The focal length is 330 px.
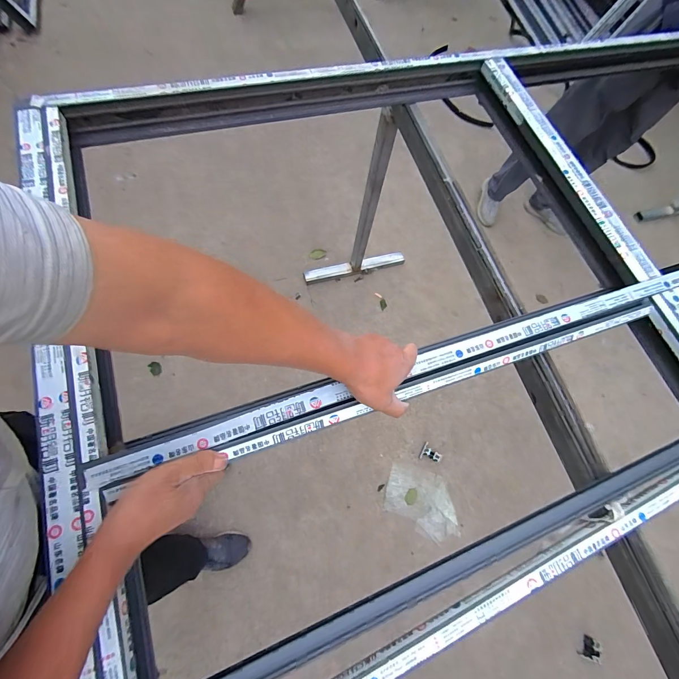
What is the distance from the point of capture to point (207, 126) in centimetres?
69.1

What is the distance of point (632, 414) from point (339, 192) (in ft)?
5.605

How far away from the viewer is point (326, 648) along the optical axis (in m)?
0.395

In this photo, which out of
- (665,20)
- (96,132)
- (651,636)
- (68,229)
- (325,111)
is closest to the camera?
(68,229)

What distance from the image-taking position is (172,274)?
0.242 meters

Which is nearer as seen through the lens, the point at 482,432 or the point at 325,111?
the point at 325,111

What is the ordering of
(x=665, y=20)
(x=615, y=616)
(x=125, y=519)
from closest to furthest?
1. (x=125, y=519)
2. (x=665, y=20)
3. (x=615, y=616)

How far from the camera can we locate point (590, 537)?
468 millimetres

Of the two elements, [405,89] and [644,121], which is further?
[644,121]

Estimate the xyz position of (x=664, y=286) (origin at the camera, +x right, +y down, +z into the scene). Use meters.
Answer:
(0.584, -0.096, 0.587)

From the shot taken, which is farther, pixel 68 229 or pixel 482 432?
pixel 482 432

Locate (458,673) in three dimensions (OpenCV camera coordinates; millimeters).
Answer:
(385, 1077, 1054)

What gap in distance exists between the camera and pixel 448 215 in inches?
27.68

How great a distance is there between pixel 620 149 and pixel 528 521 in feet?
5.484

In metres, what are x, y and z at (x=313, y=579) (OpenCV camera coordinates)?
(-0.102, 0.926, 1.261)

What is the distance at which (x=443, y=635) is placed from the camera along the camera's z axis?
1.335 ft

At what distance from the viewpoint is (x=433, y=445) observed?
1.358m

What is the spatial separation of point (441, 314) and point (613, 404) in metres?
0.865

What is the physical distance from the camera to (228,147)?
66.42 inches

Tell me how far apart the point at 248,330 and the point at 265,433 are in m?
0.192

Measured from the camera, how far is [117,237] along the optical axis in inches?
8.94

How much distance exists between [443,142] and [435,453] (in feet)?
6.065

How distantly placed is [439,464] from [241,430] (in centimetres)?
115.0
